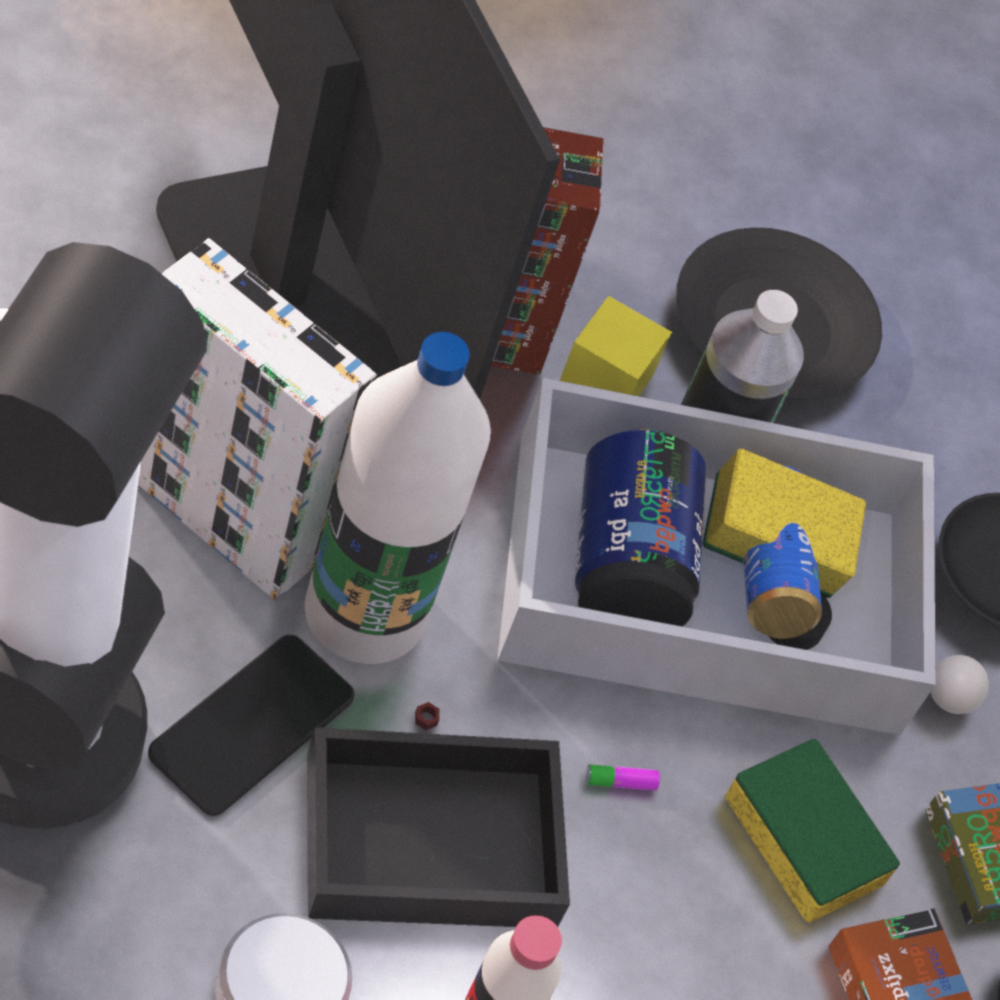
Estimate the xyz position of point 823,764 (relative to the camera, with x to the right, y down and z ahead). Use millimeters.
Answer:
(226, 185, 1797)

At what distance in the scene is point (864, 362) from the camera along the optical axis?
79.75 inches

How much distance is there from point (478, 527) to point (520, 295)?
17.5 centimetres

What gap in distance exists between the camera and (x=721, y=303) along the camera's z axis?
6.731ft

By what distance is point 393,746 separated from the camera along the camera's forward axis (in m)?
1.738

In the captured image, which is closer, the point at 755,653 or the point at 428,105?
the point at 428,105

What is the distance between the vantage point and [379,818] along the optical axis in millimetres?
1739

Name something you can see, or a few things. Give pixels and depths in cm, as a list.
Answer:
- monitor (387,174): 174.7 cm
- plate (797,270): 208.0 cm

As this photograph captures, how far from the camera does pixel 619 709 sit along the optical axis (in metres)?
1.828

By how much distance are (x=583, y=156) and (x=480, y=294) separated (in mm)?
237

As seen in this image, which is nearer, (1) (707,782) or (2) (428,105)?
(2) (428,105)

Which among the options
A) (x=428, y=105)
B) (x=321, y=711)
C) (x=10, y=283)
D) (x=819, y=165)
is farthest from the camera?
(x=819, y=165)

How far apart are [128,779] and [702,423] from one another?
0.504m

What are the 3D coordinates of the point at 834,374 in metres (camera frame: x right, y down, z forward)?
(0.264, -0.099, 2.022)

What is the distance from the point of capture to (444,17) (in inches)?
62.91

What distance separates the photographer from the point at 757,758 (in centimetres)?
182.9

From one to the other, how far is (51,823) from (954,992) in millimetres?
612

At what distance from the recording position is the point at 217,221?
1986 millimetres
